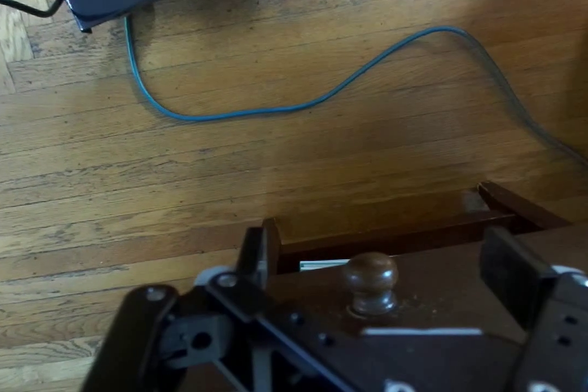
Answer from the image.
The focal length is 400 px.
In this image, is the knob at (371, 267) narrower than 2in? yes
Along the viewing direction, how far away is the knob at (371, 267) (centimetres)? around 19.5cm
